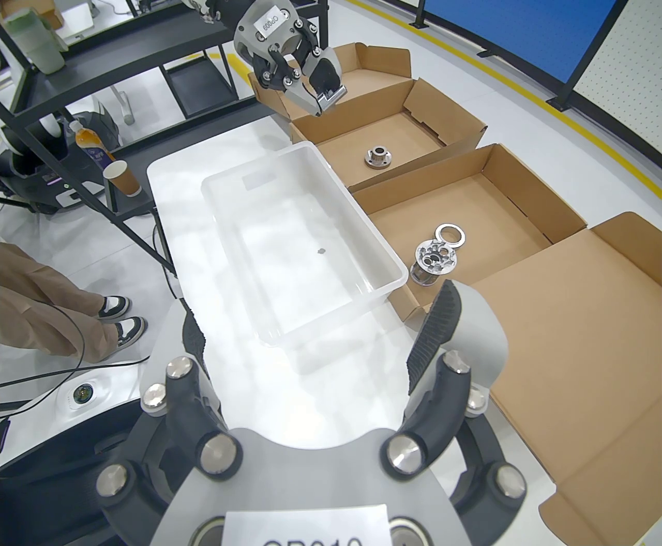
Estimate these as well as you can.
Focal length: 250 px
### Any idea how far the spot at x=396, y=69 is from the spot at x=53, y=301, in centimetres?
130.8 cm.

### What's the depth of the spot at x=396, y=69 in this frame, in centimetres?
59.1 cm.

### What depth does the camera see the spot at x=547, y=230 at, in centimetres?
40.6 cm.

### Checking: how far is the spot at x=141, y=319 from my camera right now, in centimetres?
99.3 cm.

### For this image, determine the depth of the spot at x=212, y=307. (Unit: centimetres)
39.1 cm.

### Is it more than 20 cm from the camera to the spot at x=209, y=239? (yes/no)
Yes.

